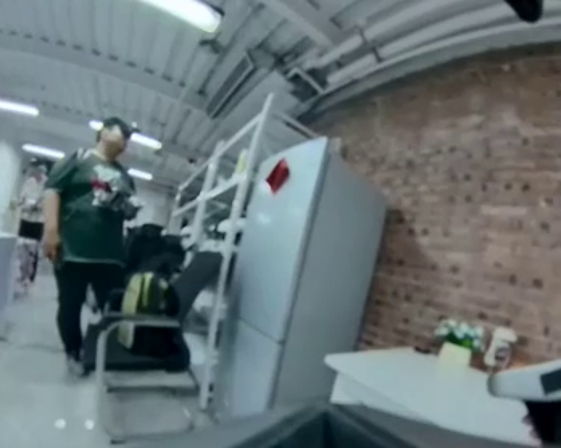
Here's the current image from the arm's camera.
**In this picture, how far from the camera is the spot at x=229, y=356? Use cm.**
110 cm

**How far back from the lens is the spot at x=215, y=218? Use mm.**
2376 mm

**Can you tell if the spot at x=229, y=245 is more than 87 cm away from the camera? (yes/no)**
yes

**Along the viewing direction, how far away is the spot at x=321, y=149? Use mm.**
985 mm

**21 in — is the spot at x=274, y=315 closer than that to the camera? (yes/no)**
no

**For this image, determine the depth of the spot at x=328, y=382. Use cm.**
102 cm

